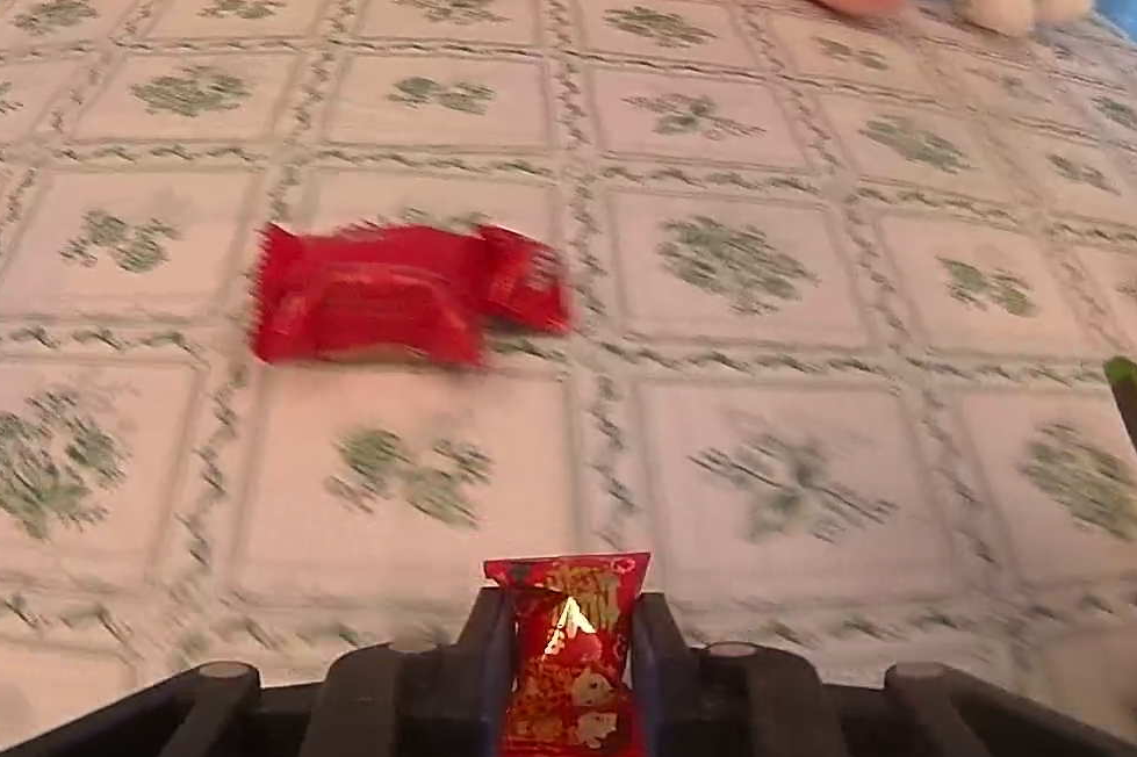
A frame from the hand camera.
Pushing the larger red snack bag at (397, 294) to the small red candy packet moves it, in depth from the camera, closer
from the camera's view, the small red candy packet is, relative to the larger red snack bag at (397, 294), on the right.
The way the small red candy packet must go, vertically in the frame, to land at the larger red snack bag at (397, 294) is up.
